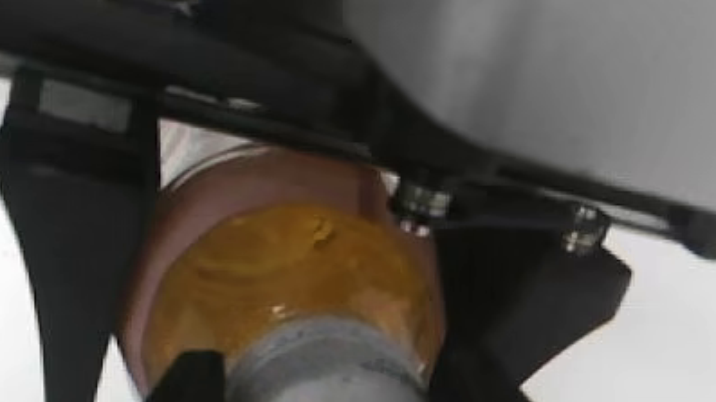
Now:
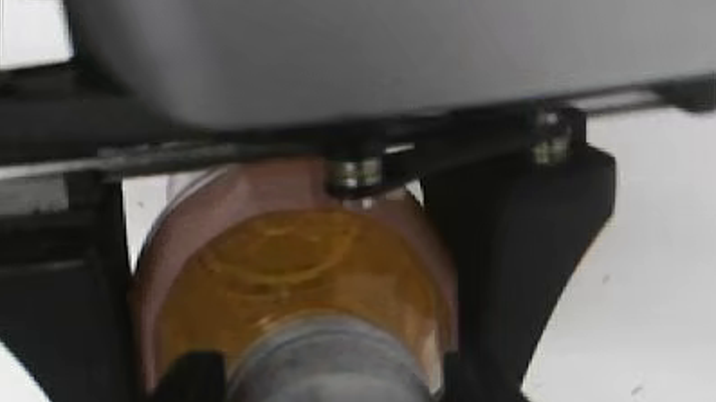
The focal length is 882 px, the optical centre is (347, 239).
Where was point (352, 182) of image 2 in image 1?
[421, 211]
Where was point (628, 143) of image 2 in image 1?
hidden
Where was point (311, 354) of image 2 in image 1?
[358, 358]
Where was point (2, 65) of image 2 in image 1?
out of view
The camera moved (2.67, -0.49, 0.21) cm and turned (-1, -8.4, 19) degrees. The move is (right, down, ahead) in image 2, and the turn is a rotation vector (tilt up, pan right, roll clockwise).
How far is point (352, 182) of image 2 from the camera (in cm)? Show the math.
Match in image 1: (421, 211)
Lens distortion: small
With the camera's turn undone = (421, 211) rotated by (1, 8.4, -19) degrees = (535, 150)
Shift in x = 535 - 352 = 183 px
Pixels from centre = 535 - 347 = 188 px
Depth = (focal length × move right - pixels from centre × move ahead) / shift = (882 × 2.67 - 188 × 0.21) / 183 = (2354.94 - 39.48) / 183 = 2315.46 / 183 = 12.7 cm
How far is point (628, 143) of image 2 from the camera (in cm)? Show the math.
Match in image 1: hidden, so can't triangulate
Estimated depth ≈ 33.4 cm
